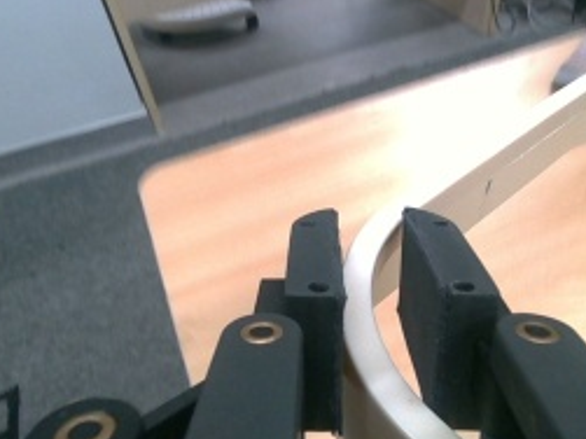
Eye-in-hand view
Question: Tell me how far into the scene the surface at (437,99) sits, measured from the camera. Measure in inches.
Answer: From the viewpoint of this photo, the surface at (437,99) is 17.4in away.

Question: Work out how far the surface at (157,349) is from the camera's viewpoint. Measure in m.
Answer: Relative to the camera, the surface at (157,349) sits at a depth of 0.994m.

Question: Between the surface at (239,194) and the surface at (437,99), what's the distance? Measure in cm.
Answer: Going straight from the surface at (239,194) to the surface at (437,99) covers 19.9cm.

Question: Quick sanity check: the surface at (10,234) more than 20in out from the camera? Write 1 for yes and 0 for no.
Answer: 1

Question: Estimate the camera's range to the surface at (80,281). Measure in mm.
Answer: The distance between the lens and the surface at (80,281) is 1142mm.

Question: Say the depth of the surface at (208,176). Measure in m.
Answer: Looking through the camera, the surface at (208,176) is about 0.401m away.

